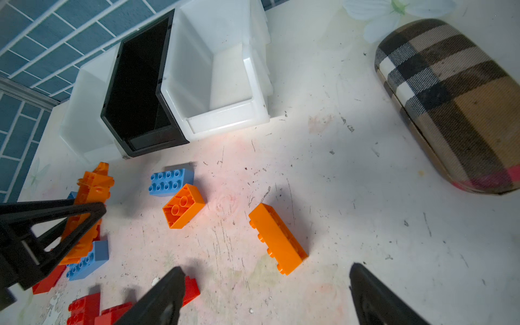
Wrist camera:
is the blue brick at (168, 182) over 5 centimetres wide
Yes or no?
no
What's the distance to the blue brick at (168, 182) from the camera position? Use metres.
around 0.265 metres
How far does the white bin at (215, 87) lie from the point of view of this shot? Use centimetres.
around 30.4 centimetres
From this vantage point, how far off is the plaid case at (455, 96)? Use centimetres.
around 14.8 centimetres
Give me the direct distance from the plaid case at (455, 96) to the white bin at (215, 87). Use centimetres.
around 29.1 centimetres
